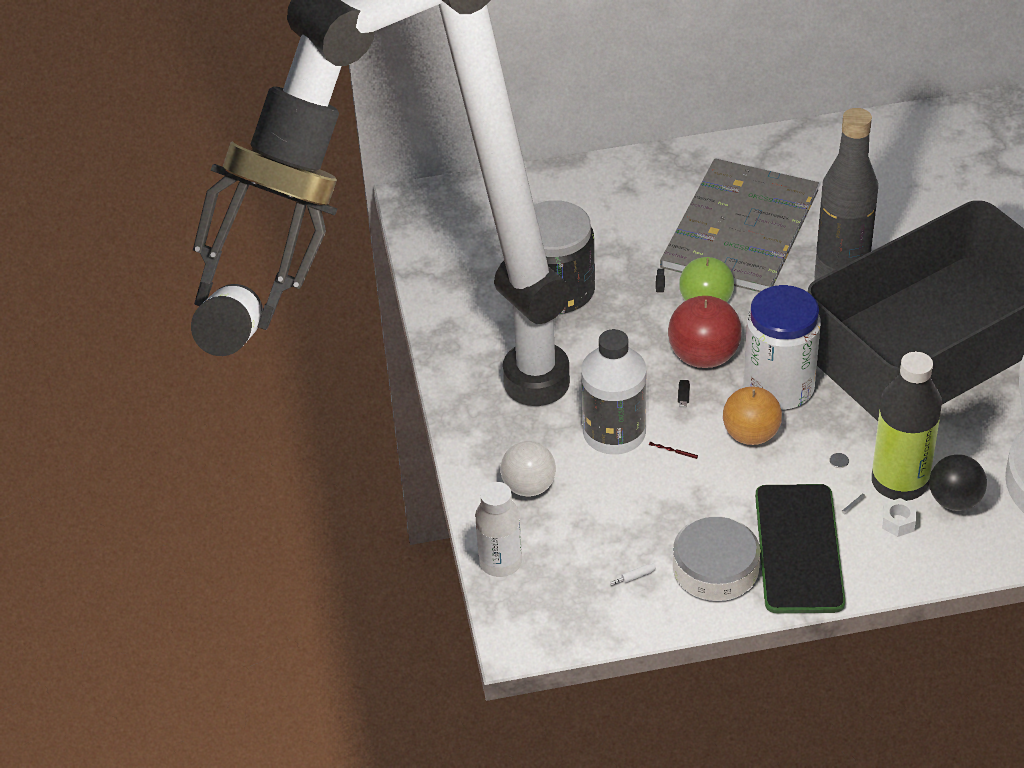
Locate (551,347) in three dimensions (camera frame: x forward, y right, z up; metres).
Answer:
(2.121, 0.042, 0.038)

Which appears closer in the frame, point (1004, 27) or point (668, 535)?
point (668, 535)

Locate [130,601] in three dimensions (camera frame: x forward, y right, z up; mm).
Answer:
(2859, -542, -309)

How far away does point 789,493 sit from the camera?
2044 mm

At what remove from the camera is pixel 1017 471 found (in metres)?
2.02

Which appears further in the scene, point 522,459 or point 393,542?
point 393,542

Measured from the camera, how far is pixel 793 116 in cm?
247.1

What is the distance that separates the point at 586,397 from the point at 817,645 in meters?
0.84

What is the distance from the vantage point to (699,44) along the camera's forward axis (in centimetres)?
236.4

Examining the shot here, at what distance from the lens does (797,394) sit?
211.6 cm

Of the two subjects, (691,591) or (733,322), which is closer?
(691,591)

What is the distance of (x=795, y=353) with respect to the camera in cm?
206.9

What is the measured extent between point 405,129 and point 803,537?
716mm

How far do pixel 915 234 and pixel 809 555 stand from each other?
420mm

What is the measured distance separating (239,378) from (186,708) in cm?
62.2

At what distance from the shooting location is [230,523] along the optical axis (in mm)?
2952

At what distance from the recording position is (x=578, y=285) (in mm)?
2223
